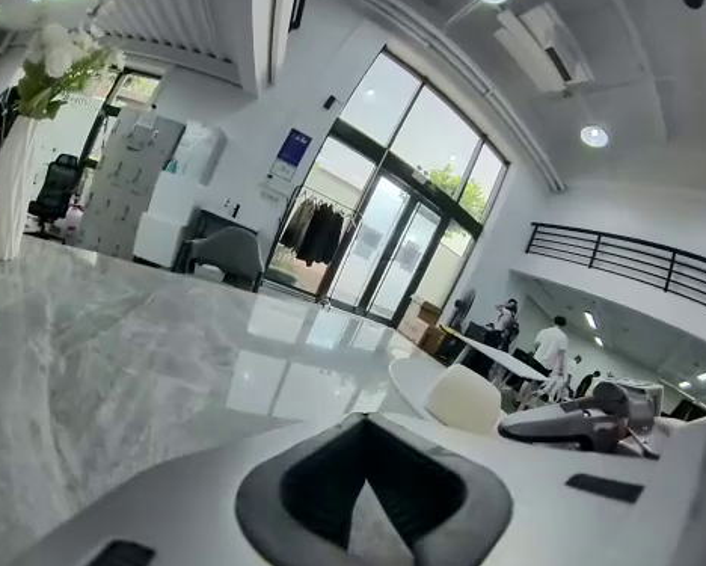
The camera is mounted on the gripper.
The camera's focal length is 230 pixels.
Is pixel (429, 298) further back in the scene than pixel (239, 366)?
[1] No [2] Yes
2
Find out if pixel (181, 393) is farther than 10 cm from the camera
[1] Yes [2] No
1
How far are pixel (181, 393) and pixel (429, 298) from each other?
[1] 920 cm [2] 460 cm
2
How do pixel (385, 177) and pixel (521, 317) compare, which is closer to the camera?
[1] pixel (385, 177) [2] pixel (521, 317)
1
I'd like the distance from the camera to pixel (287, 290).
[1] 359 cm [2] 181 cm
1
how far between pixel (521, 317) and pixel (287, 290)
[1] 569 cm [2] 1072 cm [3] 302 cm [4] 2019 cm
1
Estimate depth: pixel (408, 304).
[1] 285 cm [2] 432 cm [3] 124 cm [4] 188 cm
2
What is the distance between pixel (385, 177) and pixel (239, 366), measured point to point?
[1] 1391 cm [2] 916 cm [3] 398 cm [4] 604 cm
3
